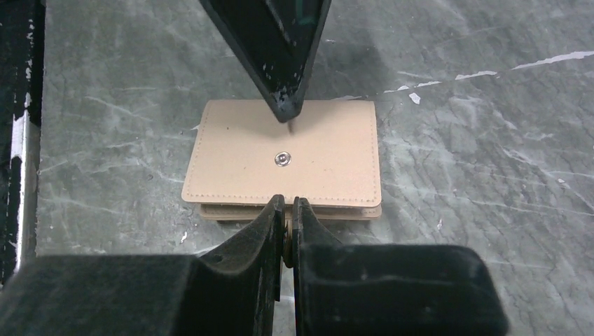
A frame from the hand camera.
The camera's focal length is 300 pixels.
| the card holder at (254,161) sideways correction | 2.0 centimeters left |
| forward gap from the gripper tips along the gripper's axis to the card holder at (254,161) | 2.5 centimeters |
